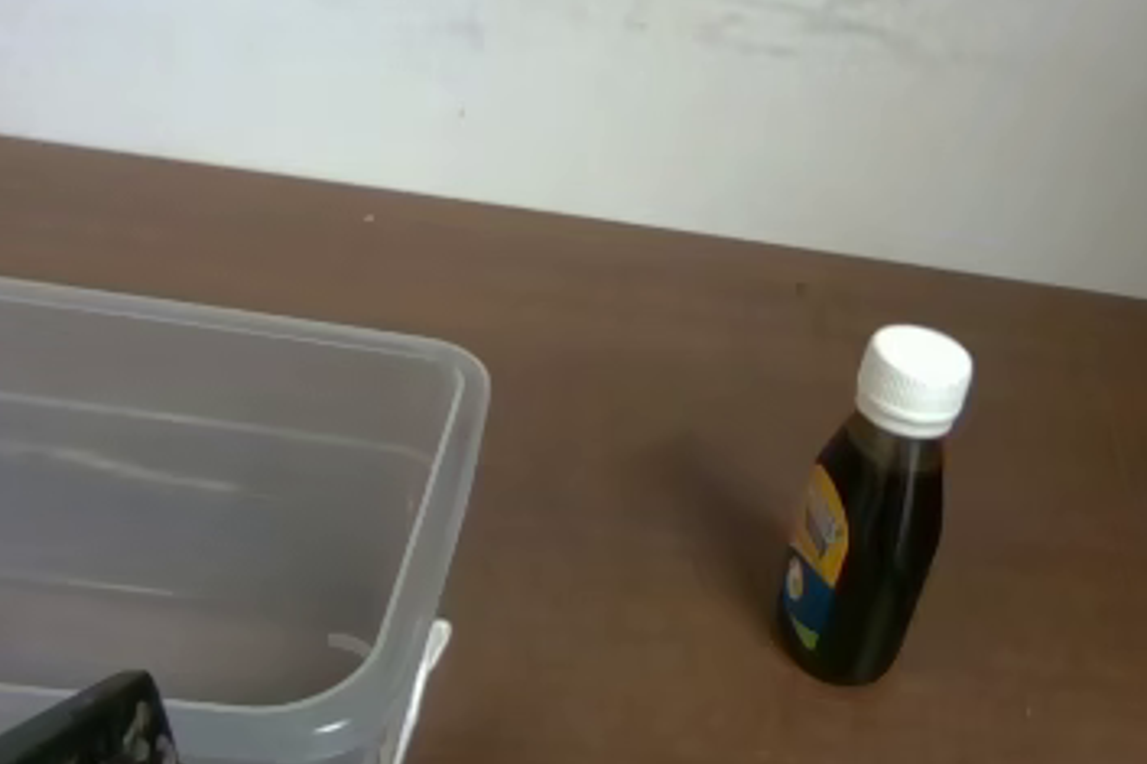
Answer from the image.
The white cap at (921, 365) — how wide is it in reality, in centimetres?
Roughly 2.9 centimetres.
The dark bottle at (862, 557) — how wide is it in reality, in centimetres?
Roughly 3.9 centimetres.
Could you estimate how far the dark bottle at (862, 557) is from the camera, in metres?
Roughly 0.313 metres.
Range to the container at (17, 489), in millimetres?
Roughly 296 millimetres.
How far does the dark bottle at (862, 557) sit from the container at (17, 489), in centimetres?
Roughly 24.3 centimetres.
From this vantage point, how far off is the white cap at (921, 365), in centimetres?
Roughly 29.4 centimetres.
